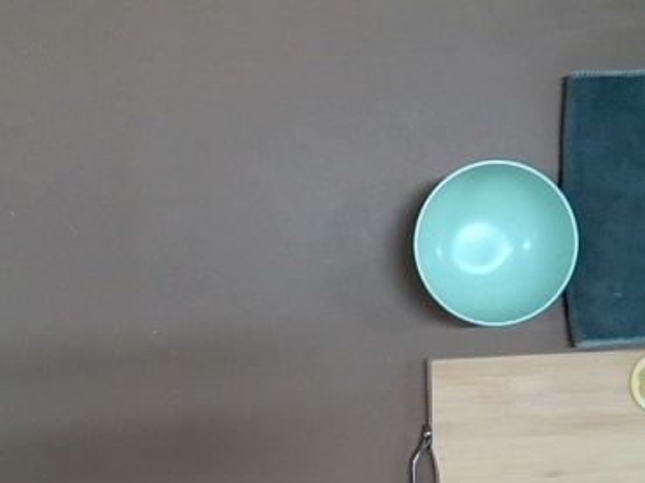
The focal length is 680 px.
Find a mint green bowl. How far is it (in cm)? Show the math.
Pixel: (497, 227)
Edges: (495, 161), (495, 325)
Size in pixels = 325 - 161 = 164 px
True size: about 13.4 cm
Depth = focal length * true size / size in pixels = 680 * 13.4 / 164 = 55.6 cm
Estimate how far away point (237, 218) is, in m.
0.592
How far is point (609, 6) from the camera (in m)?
0.585
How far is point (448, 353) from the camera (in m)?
0.599
